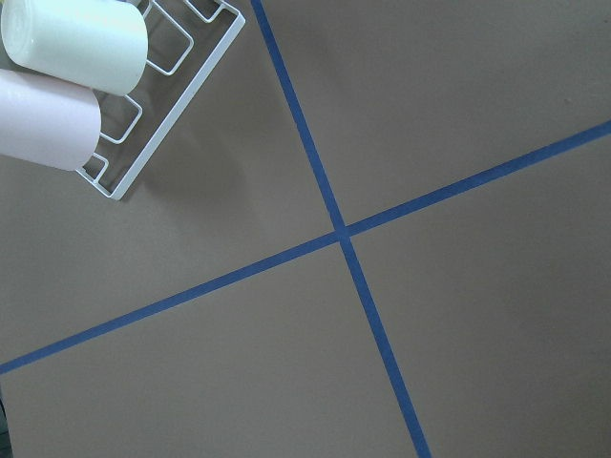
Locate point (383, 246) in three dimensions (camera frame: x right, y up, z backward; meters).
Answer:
(0.066, -0.013, -0.377)

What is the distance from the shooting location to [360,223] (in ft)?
1.261

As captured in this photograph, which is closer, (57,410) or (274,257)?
(274,257)

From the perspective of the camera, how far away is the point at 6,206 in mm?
496

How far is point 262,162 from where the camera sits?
417mm

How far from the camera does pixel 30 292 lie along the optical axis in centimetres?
47.2

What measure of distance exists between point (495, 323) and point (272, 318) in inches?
7.26

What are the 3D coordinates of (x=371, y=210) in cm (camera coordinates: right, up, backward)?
(5.7, 1.8, -38.3)

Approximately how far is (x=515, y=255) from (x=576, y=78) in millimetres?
150

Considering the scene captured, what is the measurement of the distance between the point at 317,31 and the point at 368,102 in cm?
8.9

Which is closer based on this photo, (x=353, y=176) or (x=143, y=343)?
(x=353, y=176)

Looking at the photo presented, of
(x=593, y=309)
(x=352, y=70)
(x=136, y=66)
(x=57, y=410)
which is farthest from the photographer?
(x=57, y=410)

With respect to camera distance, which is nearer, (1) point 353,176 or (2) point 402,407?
(2) point 402,407

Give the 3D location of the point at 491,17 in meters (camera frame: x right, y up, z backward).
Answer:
(0.158, 0.182, -0.377)

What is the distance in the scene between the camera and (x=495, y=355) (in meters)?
0.343

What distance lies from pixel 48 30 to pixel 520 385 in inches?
16.97

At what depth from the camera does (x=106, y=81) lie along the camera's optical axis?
36.0 cm

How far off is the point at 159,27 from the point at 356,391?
41.0 centimetres

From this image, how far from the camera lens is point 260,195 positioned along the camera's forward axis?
1.356 feet

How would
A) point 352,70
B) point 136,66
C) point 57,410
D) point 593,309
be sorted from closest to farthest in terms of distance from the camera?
1. point 593,309
2. point 136,66
3. point 352,70
4. point 57,410

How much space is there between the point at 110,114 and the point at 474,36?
1.194 feet

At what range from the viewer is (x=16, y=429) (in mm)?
455

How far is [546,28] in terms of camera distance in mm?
363
